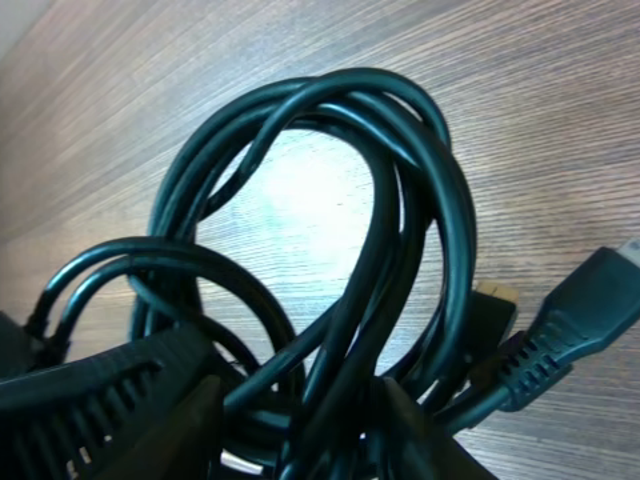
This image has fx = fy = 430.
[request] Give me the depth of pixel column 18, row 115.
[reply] The camera is separated from pixel column 18, row 115 by 60.6 centimeters.
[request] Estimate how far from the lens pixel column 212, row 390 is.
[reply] The range from the camera to pixel column 212, row 390 is 8.6 centimeters.
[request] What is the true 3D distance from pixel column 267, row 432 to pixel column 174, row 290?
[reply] Between pixel column 267, row 432 and pixel column 174, row 290, the distance is 5.4 centimeters.
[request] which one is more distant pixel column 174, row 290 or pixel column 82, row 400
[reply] Of pixel column 174, row 290 and pixel column 82, row 400, the one farther from the camera is pixel column 174, row 290.
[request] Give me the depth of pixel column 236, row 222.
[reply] The range from the camera to pixel column 236, row 222 is 34.7 centimeters.
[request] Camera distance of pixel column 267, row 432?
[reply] From the viewpoint of this photo, pixel column 267, row 432 is 11.8 centimeters away.
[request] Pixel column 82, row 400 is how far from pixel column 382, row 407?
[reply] In the real scene, pixel column 382, row 407 and pixel column 82, row 400 are separated by 7.8 centimeters, point to point.
